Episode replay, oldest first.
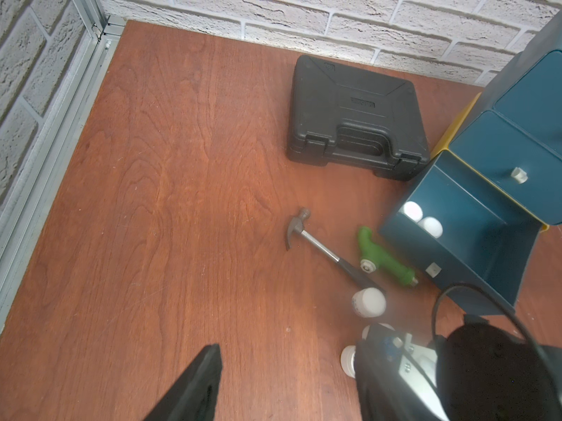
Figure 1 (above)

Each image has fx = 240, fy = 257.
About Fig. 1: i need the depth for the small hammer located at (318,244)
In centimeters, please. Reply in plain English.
It's roughly 34.5 centimetres from the lens.
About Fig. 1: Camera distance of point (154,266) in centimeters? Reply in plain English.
I'd estimate 31.5 centimetres.
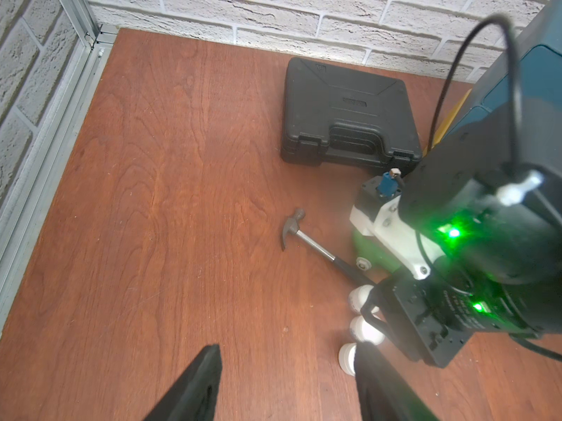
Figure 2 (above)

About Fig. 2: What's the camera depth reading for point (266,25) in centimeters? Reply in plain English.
About 52.4 centimetres.
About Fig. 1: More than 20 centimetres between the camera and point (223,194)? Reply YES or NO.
YES
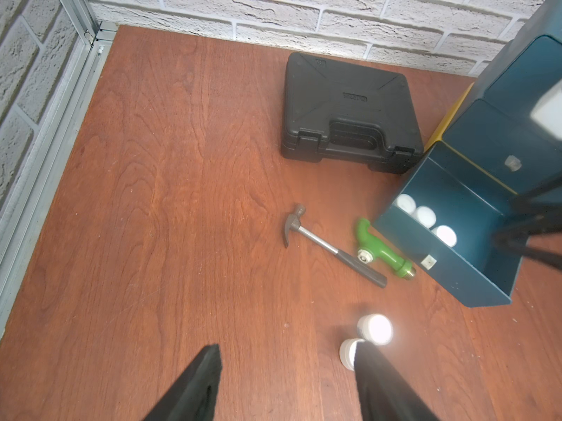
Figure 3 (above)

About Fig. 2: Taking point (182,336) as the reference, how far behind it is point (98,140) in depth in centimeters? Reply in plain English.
Something like 10.0 centimetres.
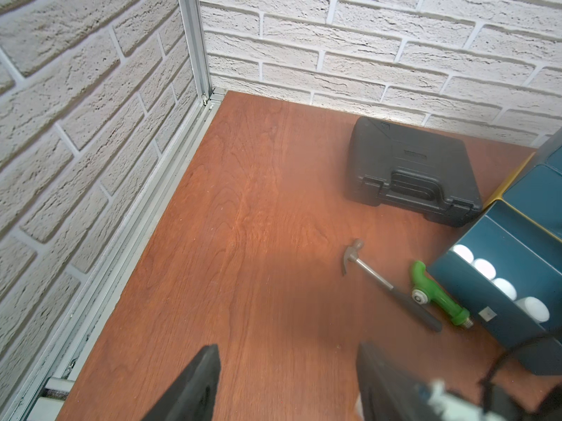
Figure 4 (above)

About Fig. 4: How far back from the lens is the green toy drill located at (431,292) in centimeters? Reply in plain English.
I'd say 35.3 centimetres.
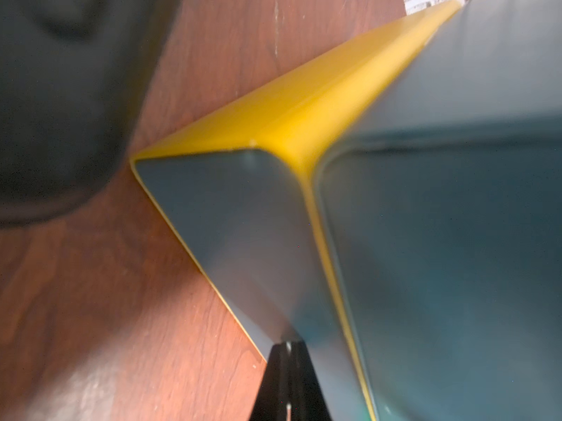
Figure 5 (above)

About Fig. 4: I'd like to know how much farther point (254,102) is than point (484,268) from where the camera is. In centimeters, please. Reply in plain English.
26.0 centimetres, approximately.
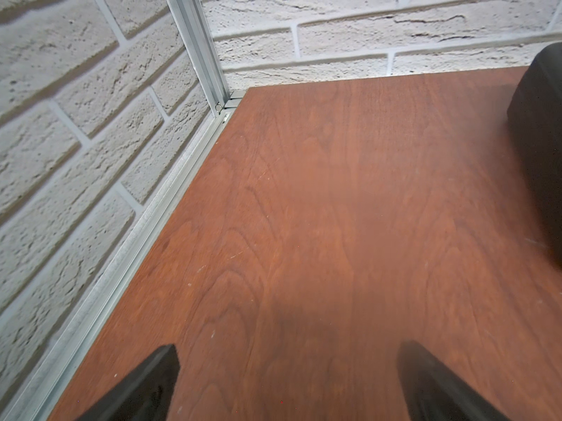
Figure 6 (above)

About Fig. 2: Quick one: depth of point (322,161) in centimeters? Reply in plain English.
That's 41.2 centimetres.
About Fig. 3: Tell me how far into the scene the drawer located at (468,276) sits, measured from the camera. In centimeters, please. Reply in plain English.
Somewhere near 30.4 centimetres.
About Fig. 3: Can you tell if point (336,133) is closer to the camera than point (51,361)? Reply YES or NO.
NO
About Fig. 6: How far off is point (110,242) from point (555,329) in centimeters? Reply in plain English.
Estimated: 39.0 centimetres.
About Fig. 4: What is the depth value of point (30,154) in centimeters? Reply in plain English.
Close to 27.9 centimetres.
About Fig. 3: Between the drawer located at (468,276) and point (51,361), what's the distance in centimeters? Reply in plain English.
They're about 51.1 centimetres apart.
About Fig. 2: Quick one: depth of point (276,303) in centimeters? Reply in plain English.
31.6 centimetres or so.
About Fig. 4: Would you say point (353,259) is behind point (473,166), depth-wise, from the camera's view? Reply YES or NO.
NO
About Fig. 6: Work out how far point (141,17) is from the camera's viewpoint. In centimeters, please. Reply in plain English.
Roughly 30.4 centimetres from the viewpoint.
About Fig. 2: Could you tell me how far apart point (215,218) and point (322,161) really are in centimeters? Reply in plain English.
That's roughly 20.2 centimetres.
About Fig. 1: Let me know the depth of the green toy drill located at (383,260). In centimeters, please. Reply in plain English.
About 34.2 centimetres from the camera.
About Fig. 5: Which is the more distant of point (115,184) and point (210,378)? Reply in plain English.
The farther one is point (210,378).
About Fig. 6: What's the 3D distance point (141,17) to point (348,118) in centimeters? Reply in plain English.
It comes to 28.2 centimetres.
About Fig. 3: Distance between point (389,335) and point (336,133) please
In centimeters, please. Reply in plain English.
It comes to 29.0 centimetres.
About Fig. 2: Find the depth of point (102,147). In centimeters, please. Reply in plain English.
It's roughly 38.4 centimetres from the lens.
